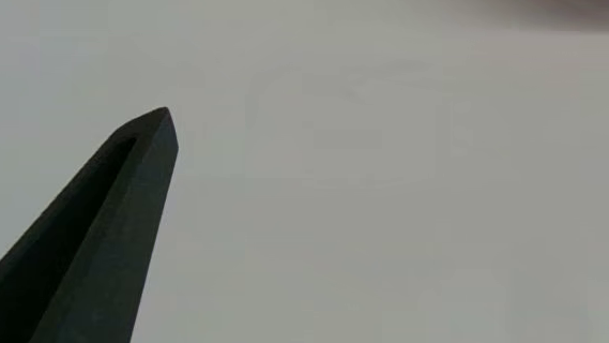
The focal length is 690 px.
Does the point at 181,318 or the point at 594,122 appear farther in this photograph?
the point at 594,122

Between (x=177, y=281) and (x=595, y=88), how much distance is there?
7.92 inches

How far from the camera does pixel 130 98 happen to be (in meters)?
0.321

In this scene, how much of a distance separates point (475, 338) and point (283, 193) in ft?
0.308

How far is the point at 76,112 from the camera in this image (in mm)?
317

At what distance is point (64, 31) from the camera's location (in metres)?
0.366

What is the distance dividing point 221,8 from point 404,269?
0.198m

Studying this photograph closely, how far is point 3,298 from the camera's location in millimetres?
84

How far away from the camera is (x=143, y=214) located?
105 mm

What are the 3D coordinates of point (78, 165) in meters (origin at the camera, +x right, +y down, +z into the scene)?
(-0.089, -0.003, 0.290)

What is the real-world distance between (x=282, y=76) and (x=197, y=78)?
0.128 ft

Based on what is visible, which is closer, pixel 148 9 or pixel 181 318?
pixel 181 318

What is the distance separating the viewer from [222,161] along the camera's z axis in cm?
28.6

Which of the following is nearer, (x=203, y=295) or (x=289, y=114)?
(x=203, y=295)

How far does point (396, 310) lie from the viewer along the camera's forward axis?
22.6 cm

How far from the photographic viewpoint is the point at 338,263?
243mm

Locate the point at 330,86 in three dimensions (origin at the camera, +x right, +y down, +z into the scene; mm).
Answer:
(13, -39, 318)

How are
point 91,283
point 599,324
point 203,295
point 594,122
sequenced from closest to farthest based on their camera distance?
point 91,283 → point 599,324 → point 203,295 → point 594,122

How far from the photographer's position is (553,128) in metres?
0.286

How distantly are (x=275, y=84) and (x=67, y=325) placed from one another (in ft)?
0.820

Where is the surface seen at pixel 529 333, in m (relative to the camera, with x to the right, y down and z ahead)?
(0.072, 0.052, 0.215)

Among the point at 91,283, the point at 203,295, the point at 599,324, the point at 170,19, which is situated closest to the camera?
the point at 91,283

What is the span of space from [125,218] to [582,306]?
6.83 inches
